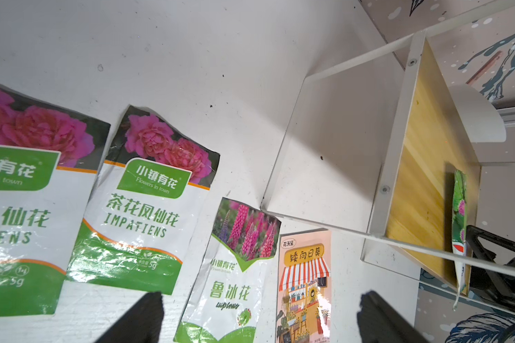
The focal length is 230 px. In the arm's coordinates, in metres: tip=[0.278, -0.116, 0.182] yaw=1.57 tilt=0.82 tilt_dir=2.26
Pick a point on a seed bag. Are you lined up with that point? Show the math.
Seed bag: pixel (18, 150)
Where the gripper would land if lowered vertically: (151, 227)
Offset right in the picture: about -0.091 m
Offset up in the picture: about 0.064 m
Picture right, in the arm's axes = (cos(yaw), sin(yaw)) = (cos(1.57), sin(1.57)) = (0.001, 1.000)
Picture up, in the arm's axes = (-sin(yaw), cos(yaw)) = (-1.000, 0.001)
Move = offset right * picture right + offset up * picture up = -0.091 * (0.001, 1.000) + 0.064 * (-1.000, 0.001) = (-0.064, -0.091) m
Target = tip + move = (0.278, -0.116) + (-0.064, -0.091) = (0.214, -0.207) m
Length of the move = sqrt((-0.064)^2 + (-0.091)^2) = 0.111 m
Lined up (within 0.02 m)? 0.111 >= 0.02, so no
